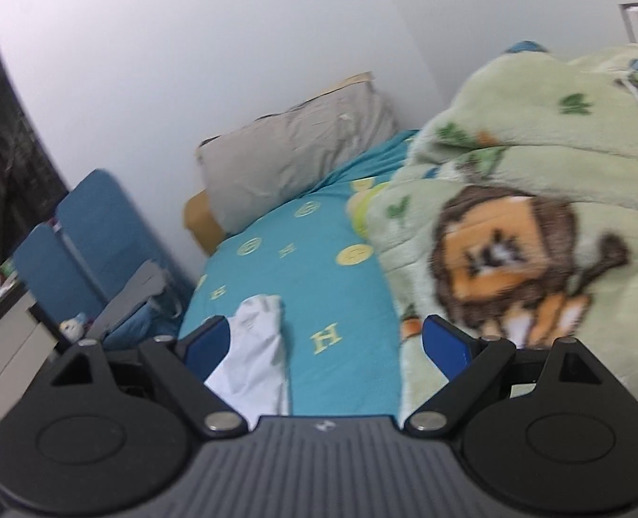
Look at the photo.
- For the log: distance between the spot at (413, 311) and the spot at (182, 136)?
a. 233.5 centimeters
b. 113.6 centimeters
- b. 113.6 centimeters
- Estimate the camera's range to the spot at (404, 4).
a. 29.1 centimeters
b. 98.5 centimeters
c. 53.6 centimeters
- b. 98.5 centimeters
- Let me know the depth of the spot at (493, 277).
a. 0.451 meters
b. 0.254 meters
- b. 0.254 meters
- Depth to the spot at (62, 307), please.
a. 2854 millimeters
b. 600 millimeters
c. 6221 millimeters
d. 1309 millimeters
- d. 1309 millimeters
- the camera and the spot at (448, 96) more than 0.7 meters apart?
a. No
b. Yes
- b. Yes
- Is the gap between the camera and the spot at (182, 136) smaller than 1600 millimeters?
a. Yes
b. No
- a. Yes
